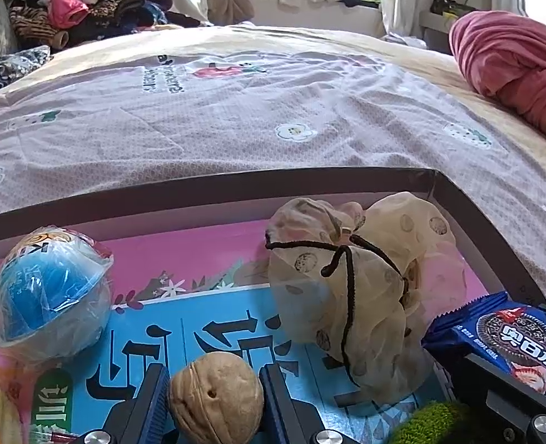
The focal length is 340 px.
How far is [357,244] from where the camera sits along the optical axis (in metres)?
0.127

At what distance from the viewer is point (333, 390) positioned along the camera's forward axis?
0.405ft

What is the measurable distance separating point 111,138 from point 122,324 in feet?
0.644

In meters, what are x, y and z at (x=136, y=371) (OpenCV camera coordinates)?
(-0.055, 0.060, 0.122)

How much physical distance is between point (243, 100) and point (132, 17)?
141.8 centimetres

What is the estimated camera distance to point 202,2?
1.864 m

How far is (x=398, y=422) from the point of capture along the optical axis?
0.114 m

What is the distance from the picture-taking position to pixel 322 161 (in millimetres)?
256

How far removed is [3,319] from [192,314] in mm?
82

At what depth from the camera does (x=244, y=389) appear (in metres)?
0.095

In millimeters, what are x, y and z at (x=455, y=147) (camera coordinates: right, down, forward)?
(197, -87, 328)

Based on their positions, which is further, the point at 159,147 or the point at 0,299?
the point at 159,147

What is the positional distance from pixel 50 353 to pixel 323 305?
10.0 centimetres

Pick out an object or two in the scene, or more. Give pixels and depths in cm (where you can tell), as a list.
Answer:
- green fuzzy ring (427, 426)
- walnut (215, 401): 9.1 cm
- tray (200, 192): 18.7 cm
- bed (222, 109): 32.5 cm

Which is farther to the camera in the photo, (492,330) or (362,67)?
(362,67)

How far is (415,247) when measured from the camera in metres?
0.129

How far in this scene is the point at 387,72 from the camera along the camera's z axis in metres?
0.575

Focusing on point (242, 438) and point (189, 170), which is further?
point (189, 170)
